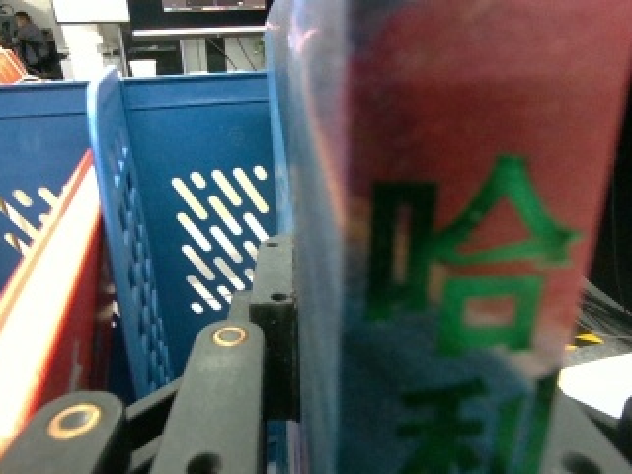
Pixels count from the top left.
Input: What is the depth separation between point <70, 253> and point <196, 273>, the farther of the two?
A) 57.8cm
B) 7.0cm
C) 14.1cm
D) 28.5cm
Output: C
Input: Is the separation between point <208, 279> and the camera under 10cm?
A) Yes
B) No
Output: B
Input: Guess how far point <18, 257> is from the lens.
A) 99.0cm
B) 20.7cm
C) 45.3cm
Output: B
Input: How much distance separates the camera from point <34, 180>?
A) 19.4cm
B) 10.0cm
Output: A
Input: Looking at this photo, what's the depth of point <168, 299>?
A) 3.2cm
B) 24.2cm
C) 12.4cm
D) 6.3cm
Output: B
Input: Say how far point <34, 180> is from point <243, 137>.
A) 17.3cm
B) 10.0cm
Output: B
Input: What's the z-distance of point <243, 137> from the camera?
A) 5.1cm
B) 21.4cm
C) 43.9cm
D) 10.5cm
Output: B
